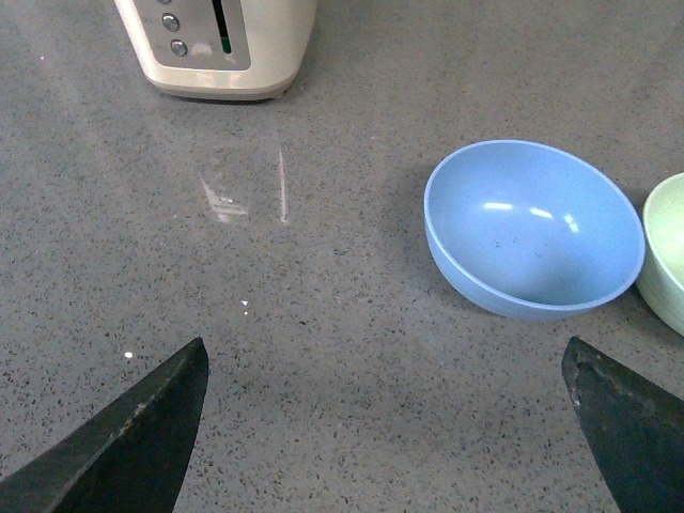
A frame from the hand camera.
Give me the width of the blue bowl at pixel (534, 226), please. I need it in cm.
13.2 centimeters

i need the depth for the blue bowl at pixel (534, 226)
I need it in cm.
31.1 centimeters

